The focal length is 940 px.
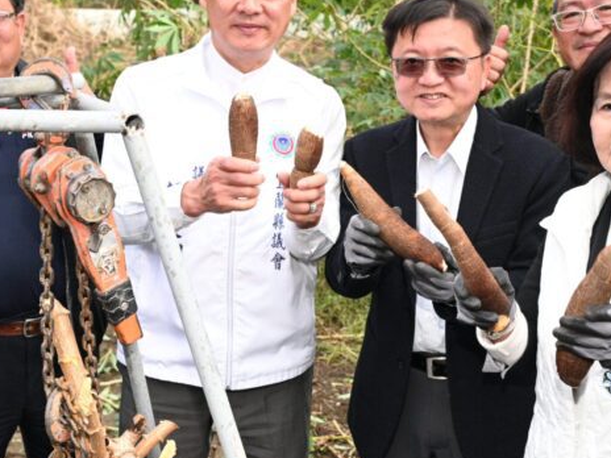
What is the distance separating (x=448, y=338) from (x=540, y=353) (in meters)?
0.33

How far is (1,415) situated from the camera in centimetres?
271

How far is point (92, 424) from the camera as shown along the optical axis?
67.0 inches

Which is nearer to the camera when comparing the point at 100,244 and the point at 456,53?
the point at 100,244

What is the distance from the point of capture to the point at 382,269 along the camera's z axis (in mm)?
2460

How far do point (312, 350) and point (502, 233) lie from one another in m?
0.68

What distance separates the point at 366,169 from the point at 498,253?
41 centimetres

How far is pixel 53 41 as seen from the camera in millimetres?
8879

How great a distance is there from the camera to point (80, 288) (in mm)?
1866

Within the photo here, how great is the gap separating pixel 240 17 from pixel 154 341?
2.94 feet

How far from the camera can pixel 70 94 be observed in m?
2.03

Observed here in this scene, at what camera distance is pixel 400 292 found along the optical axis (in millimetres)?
2415

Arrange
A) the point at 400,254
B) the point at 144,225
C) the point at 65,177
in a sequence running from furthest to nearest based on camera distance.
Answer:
the point at 144,225, the point at 400,254, the point at 65,177

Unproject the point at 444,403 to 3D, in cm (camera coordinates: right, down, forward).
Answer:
(35, 44, 239)

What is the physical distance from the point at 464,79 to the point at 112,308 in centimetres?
105

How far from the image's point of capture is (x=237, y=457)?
1.89 metres

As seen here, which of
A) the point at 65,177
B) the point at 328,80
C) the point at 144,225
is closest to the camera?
the point at 65,177

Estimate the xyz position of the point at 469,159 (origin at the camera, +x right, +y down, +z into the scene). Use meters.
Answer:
(0.41, -0.17, 2.38)

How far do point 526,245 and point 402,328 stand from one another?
0.38 metres

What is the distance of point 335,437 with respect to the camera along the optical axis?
4405 mm

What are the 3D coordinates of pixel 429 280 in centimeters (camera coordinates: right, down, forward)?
(27, 11, 207)

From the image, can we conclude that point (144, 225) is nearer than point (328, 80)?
Yes
